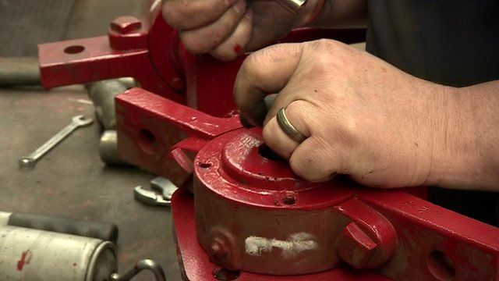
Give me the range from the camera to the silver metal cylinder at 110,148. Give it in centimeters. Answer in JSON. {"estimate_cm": 113.9}
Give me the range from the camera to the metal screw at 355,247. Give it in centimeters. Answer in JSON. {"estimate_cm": 67.6}
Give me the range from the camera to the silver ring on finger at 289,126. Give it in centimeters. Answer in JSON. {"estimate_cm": 69.8}
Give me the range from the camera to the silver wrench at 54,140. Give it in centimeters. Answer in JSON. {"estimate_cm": 123.1}
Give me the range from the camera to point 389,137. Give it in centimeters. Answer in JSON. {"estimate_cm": 68.5}
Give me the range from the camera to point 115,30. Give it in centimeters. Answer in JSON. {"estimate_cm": 107.8}
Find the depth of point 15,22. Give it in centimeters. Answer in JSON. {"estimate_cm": 163.0}
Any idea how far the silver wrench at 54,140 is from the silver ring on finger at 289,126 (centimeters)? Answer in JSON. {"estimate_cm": 58.9}
